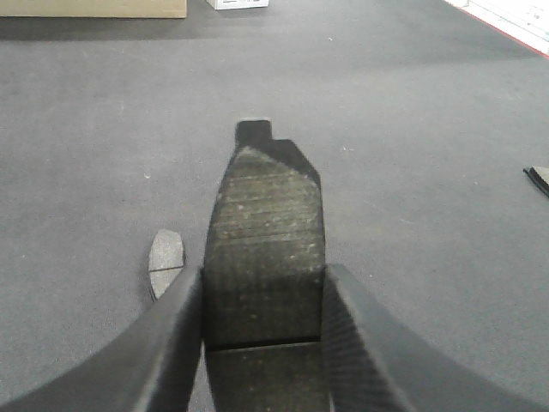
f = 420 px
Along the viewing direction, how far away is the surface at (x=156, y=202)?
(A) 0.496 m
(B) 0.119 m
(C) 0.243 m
(A)
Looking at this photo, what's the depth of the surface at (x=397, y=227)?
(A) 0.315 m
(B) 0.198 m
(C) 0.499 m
(C)
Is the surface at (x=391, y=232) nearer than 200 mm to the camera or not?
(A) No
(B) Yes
(A)
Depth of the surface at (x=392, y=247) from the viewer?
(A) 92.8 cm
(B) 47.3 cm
(B)
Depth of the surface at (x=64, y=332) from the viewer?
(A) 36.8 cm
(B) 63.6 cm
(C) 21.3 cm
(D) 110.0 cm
(A)
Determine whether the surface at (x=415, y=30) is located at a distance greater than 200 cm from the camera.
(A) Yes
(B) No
(B)
